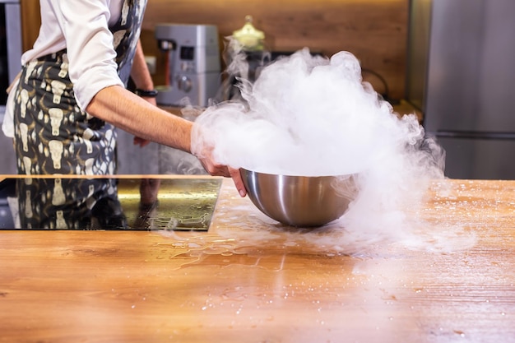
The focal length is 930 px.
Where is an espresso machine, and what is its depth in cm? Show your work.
Position in the image: (189, 64)
Edges: (188, 25), (189, 104)
Apparent span = √((189 − 188)² + (104 − 25)²) = 79 px
Real span ≈ 33.4 cm
Depth = focal length × real span / apparent span = 930 × 33.4 / 79 = 393.2 cm
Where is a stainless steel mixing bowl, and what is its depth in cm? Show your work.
Position in the image: (299, 196)
Edges: (247, 191), (350, 201)
Apparent span = √((350 − 247)² + (201 − 191)²) = 103 px
Real span ≈ 20.6 cm
Depth = focal length × real span / apparent span = 930 × 20.6 / 103 = 186.0 cm
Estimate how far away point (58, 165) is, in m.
2.503
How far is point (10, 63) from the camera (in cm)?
382.2
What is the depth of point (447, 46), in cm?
364.8
